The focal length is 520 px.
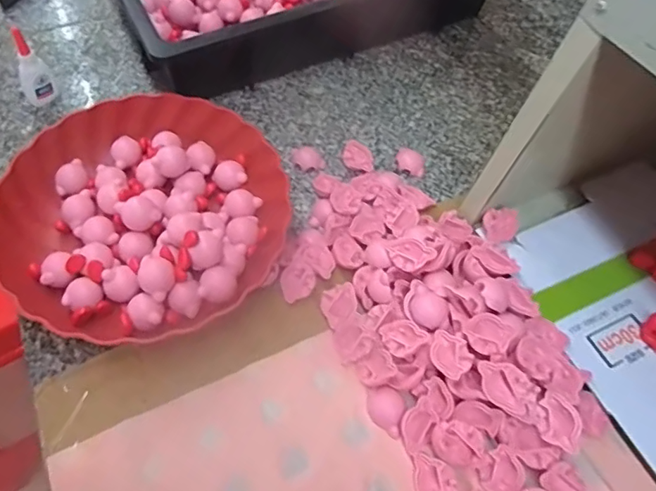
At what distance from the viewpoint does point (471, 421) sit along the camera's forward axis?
0.40 metres

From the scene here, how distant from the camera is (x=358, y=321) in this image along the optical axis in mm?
416

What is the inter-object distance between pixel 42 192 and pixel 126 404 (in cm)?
20.0

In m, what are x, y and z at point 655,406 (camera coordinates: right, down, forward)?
(0.232, 0.113, 0.421)

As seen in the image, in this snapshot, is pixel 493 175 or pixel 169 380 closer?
pixel 169 380

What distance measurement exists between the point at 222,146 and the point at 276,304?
0.538ft

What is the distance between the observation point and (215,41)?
463mm

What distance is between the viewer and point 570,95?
0.35 meters

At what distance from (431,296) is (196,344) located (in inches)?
7.33

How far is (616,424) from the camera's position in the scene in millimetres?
414

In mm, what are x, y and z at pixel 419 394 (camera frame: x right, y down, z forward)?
(64, 106, 401)

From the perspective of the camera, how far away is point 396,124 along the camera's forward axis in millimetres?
556

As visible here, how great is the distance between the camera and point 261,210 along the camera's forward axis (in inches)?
18.26

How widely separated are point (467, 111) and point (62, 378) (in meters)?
0.47

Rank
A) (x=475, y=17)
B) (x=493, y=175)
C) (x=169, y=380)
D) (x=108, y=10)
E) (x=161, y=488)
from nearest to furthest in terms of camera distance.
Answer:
(x=161, y=488) → (x=169, y=380) → (x=493, y=175) → (x=108, y=10) → (x=475, y=17)

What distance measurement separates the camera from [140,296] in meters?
0.40

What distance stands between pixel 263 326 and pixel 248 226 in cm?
8.7

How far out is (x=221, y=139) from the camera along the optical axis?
48.7 centimetres

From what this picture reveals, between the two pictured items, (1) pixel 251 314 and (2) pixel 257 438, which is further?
(1) pixel 251 314

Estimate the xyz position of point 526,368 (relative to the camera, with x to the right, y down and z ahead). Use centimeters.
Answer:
(13.3, 8.2, 38.7)

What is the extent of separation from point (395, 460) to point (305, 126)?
32.0 centimetres

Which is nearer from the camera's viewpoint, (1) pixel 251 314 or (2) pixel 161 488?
(2) pixel 161 488

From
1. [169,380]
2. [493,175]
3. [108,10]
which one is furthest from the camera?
[108,10]
